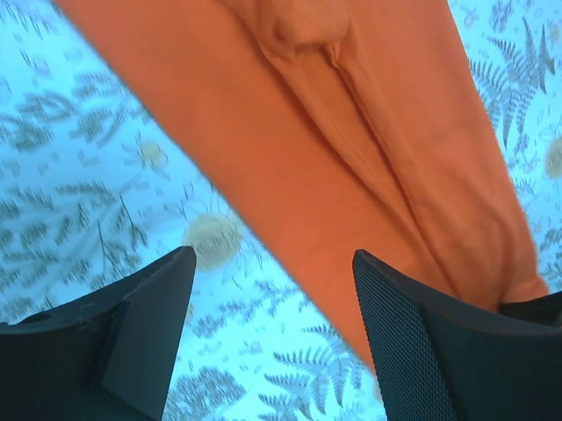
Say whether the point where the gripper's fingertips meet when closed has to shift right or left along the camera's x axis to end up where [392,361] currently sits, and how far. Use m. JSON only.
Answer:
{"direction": "right", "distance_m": 0.035}

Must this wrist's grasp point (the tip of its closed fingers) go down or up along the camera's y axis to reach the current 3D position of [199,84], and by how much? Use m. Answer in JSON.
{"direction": "up", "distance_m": 0.095}

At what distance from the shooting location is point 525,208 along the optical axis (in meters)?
0.35

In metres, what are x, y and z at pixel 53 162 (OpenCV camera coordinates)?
(-0.122, -0.028, 0.188)

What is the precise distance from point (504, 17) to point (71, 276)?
0.38m

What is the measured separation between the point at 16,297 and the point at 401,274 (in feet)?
0.69

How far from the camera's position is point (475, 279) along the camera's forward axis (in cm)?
31.9

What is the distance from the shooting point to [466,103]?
0.910 ft

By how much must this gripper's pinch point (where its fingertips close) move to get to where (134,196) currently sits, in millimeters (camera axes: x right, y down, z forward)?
(-83, -28, 58)

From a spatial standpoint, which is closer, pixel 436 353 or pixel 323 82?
pixel 436 353

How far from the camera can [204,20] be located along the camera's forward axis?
19.6 centimetres

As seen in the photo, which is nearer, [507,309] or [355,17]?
[355,17]

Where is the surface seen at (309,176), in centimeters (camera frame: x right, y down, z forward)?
(2.5, -2.6, 24.3)

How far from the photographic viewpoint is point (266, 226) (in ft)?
0.79

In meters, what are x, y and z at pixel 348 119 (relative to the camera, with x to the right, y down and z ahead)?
(0.053, -0.067, 0.245)

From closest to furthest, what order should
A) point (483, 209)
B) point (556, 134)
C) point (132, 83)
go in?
point (132, 83) → point (483, 209) → point (556, 134)

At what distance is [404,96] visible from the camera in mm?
255

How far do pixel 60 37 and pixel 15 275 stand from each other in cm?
13.3

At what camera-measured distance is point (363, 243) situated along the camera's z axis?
277 millimetres

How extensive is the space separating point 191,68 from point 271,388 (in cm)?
24.7

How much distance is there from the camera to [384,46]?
0.790 feet

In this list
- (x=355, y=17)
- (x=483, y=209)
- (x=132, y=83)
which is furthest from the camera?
(x=483, y=209)

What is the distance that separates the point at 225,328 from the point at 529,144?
1.095ft

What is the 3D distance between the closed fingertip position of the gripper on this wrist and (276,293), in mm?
120

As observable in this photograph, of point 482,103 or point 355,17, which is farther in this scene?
point 482,103

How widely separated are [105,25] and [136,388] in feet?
0.59

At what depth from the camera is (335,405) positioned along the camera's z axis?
0.31m
